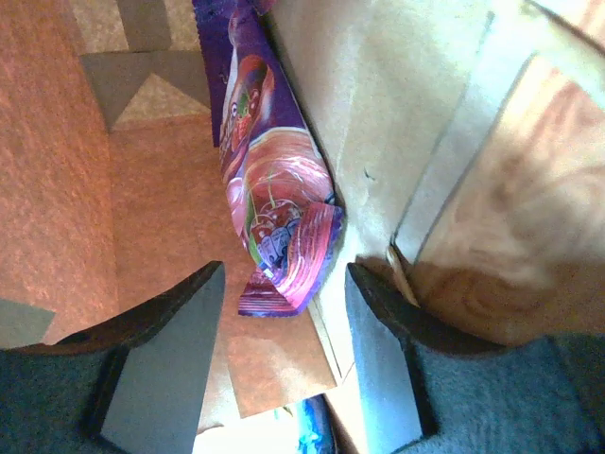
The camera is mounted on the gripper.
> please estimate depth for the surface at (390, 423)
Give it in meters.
0.081
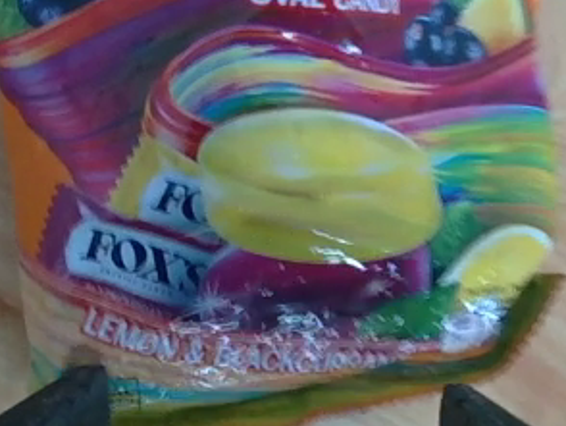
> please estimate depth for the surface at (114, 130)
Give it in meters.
0.137
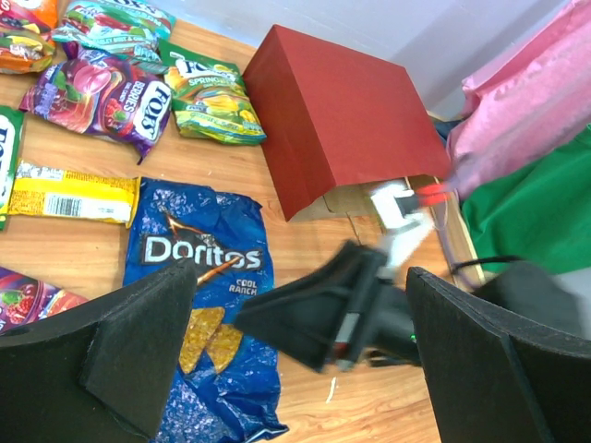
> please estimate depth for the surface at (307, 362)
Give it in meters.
0.272
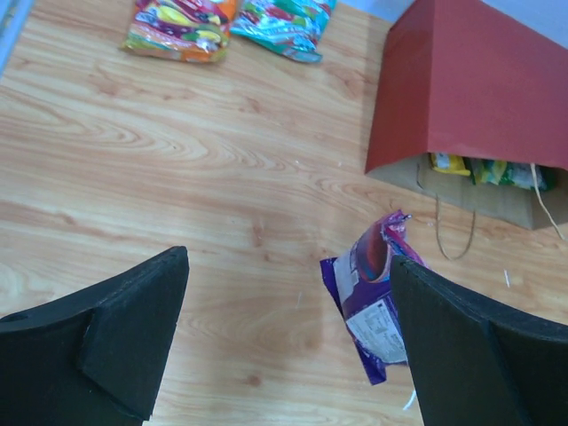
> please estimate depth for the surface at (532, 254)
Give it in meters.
0.567
